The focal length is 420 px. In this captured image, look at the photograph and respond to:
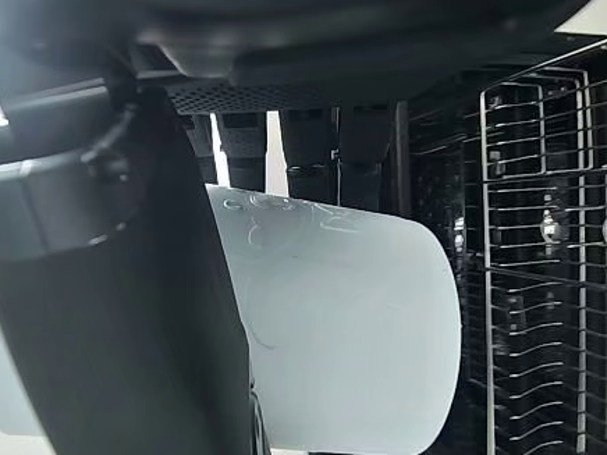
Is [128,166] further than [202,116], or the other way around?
[202,116]

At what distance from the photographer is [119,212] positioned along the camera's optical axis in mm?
48

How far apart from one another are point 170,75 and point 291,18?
0.021 m

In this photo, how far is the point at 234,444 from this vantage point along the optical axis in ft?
0.237

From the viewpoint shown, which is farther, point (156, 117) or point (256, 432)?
point (256, 432)

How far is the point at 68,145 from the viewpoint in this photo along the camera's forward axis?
0.048 meters

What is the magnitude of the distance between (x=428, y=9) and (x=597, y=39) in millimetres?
453

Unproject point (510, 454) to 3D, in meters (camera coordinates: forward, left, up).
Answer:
(0.438, -0.196, -0.218)

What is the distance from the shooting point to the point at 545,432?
44.8cm

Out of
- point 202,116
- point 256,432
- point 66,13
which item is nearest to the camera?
point 66,13

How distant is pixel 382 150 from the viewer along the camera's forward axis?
0.456ft

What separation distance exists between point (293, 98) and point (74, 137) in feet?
0.155

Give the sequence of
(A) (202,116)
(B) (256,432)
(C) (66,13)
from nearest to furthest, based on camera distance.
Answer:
(C) (66,13) < (B) (256,432) < (A) (202,116)

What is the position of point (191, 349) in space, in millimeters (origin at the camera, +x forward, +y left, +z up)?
(60, 16, -18)

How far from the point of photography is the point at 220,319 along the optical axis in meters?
0.069

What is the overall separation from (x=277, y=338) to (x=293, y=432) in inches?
0.91

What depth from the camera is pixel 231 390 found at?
7.1 centimetres

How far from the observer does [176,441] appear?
6.1 centimetres

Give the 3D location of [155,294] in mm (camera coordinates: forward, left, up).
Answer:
(54, 20, -9)

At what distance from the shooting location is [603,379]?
1.529ft

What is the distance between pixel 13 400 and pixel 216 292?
66 millimetres

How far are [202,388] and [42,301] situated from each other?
27 mm

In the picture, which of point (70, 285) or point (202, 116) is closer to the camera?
point (70, 285)
